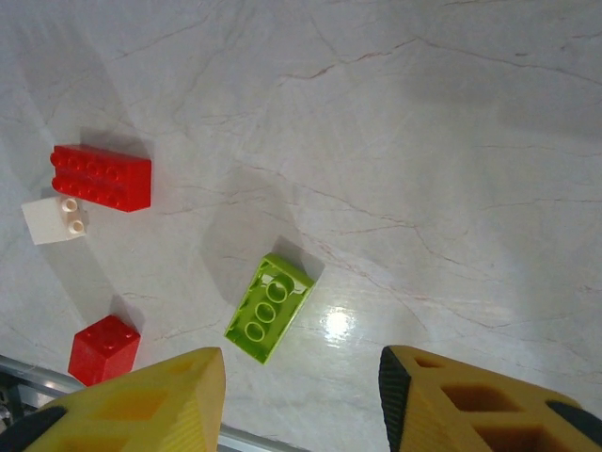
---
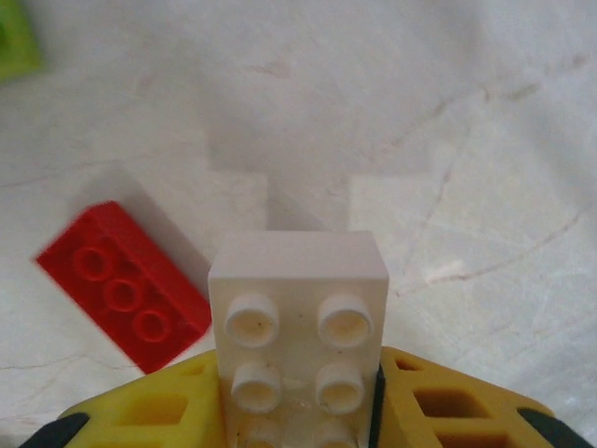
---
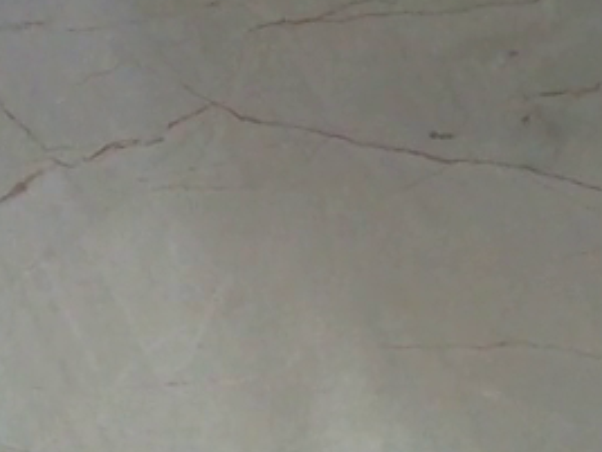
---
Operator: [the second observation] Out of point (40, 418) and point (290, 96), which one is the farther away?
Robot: point (40, 418)
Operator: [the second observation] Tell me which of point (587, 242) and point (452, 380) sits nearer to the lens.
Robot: point (452, 380)
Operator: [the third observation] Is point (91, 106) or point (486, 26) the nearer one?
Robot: point (486, 26)
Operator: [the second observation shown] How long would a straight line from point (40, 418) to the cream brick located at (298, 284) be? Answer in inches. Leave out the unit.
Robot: 7.4
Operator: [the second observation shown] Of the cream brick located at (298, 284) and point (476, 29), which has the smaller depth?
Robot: cream brick located at (298, 284)
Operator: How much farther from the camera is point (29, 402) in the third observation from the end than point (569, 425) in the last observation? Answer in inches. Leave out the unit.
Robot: 8.3
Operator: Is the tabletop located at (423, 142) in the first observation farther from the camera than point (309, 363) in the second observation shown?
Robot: Yes.
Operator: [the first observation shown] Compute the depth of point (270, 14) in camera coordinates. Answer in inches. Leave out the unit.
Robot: 7.3
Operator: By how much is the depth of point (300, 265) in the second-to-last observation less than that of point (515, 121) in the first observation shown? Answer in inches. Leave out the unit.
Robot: 3.4
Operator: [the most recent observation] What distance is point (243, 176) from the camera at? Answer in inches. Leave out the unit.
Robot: 6.5
